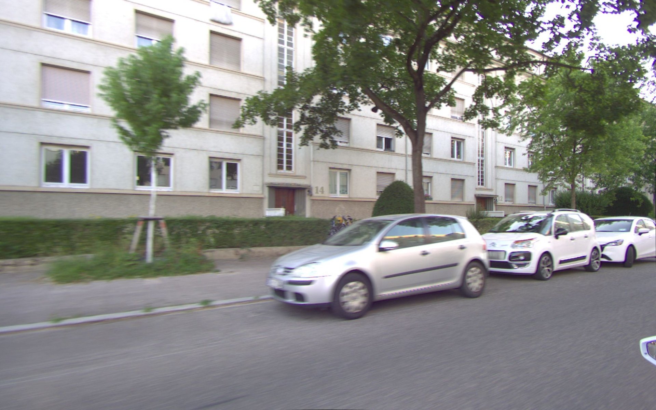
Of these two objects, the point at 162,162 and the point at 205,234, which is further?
the point at 162,162

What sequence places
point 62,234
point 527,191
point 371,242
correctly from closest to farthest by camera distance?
point 371,242 < point 62,234 < point 527,191

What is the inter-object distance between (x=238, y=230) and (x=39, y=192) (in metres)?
9.15

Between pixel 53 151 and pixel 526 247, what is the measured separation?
2046cm

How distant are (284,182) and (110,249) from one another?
10596 mm

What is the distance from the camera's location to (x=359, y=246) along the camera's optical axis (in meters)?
4.95

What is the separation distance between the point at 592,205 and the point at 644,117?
22.5ft

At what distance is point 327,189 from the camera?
2011cm

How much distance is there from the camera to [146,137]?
7.72m

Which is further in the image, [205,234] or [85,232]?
[205,234]

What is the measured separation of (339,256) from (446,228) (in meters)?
2.40

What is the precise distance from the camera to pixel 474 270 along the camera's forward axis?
19.9 feet

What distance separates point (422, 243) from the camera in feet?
18.1

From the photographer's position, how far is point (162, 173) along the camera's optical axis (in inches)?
799

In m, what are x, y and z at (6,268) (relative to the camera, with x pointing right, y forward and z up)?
(-7.15, 7.43, -1.29)

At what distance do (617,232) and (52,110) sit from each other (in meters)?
20.5

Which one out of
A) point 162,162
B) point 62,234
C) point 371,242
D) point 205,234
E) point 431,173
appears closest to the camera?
point 371,242

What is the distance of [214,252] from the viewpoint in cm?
967

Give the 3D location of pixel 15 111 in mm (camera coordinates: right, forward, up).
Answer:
(-11989, 12792, 3508)

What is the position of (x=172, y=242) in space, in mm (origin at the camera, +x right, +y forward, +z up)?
(-4382, 9320, -937)

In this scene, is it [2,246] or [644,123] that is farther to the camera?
[644,123]

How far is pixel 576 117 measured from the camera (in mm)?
10714

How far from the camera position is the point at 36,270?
7.47m
